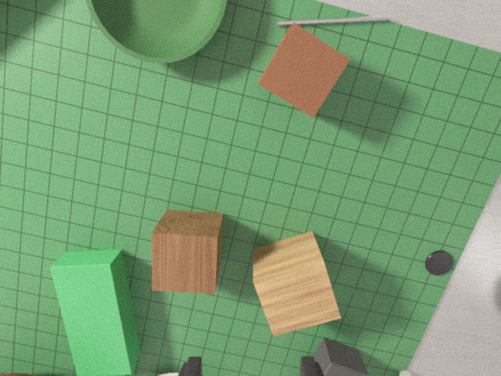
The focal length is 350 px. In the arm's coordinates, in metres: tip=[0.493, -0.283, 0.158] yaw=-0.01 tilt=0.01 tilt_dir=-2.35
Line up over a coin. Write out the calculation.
Coin: at (439, 262)
Spot straight below the gripper: (252, 222)
Gap right in the picture ≈ 0.144 m
Gap up in the picture ≈ -0.033 m
Picture right, in the arm's axes = (cos(yaw), sin(yaw)) = (cos(-0.01), sin(-0.01)) = (1.000, -0.010)
Picture up, in the arm's axes = (-sin(yaw), cos(yaw)) = (0.010, 1.000)
Move = gap right · picture right + gap up · picture up = 0.144 · (1.000, -0.010) + (-0.033) · (0.010, 1.000) = (0.144, -0.034) m
New position = tip + move = (0.493, -0.283) + (0.144, -0.034) = (0.637, -0.317) m
Length of the move = √(0.144² + (-0.034)²) = 0.148 m
Lined up already (within 0.02 m)? 0.148 ≥ 0.02, so no
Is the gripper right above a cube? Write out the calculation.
Cube: at (187, 251)
Spot straight below the gripper: (252, 222)
Gap right in the picture ≈ -0.041 m
Gap up in the picture ≈ -0.003 m
Picture right, in the arm's axes = (cos(yaw), sin(yaw)) = (cos(-0.01), sin(-0.01)) = (1.000, -0.010)
Picture up, in the arm's axes = (-sin(yaw), cos(yaw)) = (0.010, 1.000)
Move = gap right · picture right + gap up · picture up = -0.041 · (1.000, -0.010) + (-0.003) · (0.010, 1.000) = (-0.041, -0.003) m
New position = tip + move = (0.493, -0.283) + (-0.041, -0.003) = (0.452, -0.286) m
Length of the move = √((-0.041)² + (-0.003)²) = 0.041 m
Lined up (within 0.02 m)? 0.041 ≥ 0.02, so no
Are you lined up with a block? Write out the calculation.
Block: at (293, 284)
Spot straight below the gripper: (252, 222)
Gap right in the picture ≈ 0.027 m
Gap up in the picture ≈ -0.024 m
Picture right, in the arm's axes = (cos(yaw), sin(yaw)) = (cos(-0.01), sin(-0.01)) = (1.000, -0.010)
Picture up, in the arm's axes = (-sin(yaw), cos(yaw)) = (0.010, 1.000)
Move = gap right · picture right + gap up · picture up = 0.027 · (1.000, -0.010) + (-0.024) · (0.010, 1.000) = (0.027, -0.024) m
New position = tip + move = (0.493, -0.283) + (0.027, -0.024) = (0.520, -0.307) m
Length of the move = √(0.027² + (-0.024)²) = 0.036 m
Lined up (within 0.02 m)? 0.036 ≥ 0.02, so no
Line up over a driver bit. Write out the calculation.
Driver bit: at (335, 20)
Spot straight below the gripper: (252, 222)
Gap right in the picture ≈ 0.052 m
Gap up in the picture ≈ 0.138 m
Picture right, in the arm's axes = (cos(yaw), sin(yaw)) = (cos(-0.01), sin(-0.01)) = (1.000, -0.010)
Picture up, in the arm's axes = (-sin(yaw), cos(yaw)) = (0.010, 1.000)
Move = gap right · picture right + gap up · picture up = 0.052 · (1.000, -0.010) + 0.138 · (0.010, 1.000) = (0.053, 0.137) m
New position = tip + move = (0.493, -0.283) + (0.053, 0.137) = (0.546, -0.146) m
Length of the move = √(0.053² + 0.137²) = 0.147 m
Lined up already (within 0.02 m)? 0.147 ≥ 0.02, so no
